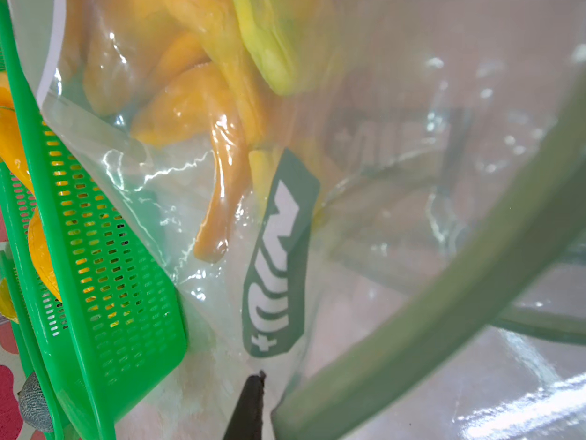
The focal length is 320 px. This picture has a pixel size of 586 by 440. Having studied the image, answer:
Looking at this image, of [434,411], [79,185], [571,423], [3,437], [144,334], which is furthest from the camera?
[3,437]

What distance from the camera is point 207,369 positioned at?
30.0 centimetres

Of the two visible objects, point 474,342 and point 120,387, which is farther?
point 120,387

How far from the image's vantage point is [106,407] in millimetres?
236

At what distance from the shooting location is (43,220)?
0.215 meters

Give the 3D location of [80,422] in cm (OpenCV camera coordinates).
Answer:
(-21.8, 19.3, 30.6)

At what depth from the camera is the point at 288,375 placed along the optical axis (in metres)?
0.186

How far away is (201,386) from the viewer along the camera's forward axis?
0.316 meters

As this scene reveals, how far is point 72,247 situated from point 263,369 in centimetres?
16.7

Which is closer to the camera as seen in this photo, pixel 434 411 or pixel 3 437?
pixel 434 411

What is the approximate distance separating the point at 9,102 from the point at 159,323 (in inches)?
9.43

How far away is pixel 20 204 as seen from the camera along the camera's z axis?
1.237 ft

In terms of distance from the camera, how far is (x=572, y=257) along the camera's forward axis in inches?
4.45

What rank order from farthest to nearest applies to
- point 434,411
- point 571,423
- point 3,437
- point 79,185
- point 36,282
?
point 3,437
point 36,282
point 79,185
point 434,411
point 571,423

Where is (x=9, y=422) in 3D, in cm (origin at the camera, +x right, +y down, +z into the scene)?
(-62.3, 41.3, 64.3)

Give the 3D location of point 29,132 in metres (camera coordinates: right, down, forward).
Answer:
(-0.189, -0.058, 0.209)

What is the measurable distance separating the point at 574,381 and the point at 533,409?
0.064 ft

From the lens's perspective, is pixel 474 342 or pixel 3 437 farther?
pixel 3 437

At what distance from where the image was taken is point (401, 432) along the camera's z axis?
17.3cm

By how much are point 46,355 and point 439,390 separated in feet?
1.555

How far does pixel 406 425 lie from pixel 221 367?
0.552 ft

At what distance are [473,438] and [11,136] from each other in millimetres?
370

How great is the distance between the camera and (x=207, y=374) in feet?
0.990
